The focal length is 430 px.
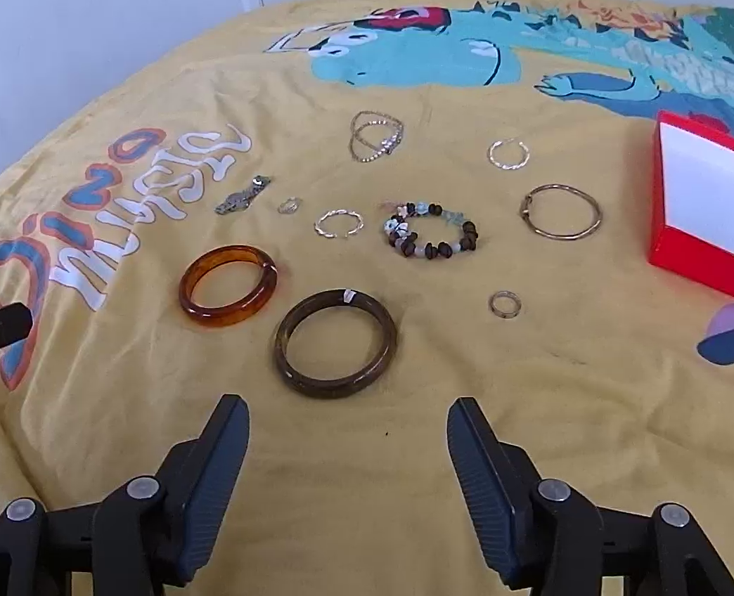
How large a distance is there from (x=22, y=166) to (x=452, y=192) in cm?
74.2

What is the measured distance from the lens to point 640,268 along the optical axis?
0.895 ft

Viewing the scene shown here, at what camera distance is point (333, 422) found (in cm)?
22.9

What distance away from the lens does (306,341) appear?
0.879 ft

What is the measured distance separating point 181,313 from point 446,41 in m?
0.598

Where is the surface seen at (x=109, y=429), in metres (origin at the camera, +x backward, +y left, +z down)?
(-0.231, 0.162, 0.084)

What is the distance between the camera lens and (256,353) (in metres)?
0.266

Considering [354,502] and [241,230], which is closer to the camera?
[354,502]

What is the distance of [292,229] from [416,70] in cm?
34.0

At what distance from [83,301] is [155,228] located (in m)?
0.095

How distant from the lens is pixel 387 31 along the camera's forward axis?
2.232ft

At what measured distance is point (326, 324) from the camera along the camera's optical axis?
0.275 m

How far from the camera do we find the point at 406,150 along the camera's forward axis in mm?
401

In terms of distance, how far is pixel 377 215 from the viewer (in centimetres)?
34.5

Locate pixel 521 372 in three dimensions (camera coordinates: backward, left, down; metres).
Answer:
(-0.236, -0.089, 0.043)

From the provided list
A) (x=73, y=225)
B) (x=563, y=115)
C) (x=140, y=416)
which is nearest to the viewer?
(x=140, y=416)

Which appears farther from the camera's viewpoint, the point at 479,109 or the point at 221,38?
the point at 221,38

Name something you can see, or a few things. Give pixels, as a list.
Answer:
- chain bracelet (375, 135)
- thin metal bangle (562, 212)
- dark brown bangle (335, 344)
- amber bangle (228, 289)
- beaded bracelet (430, 230)
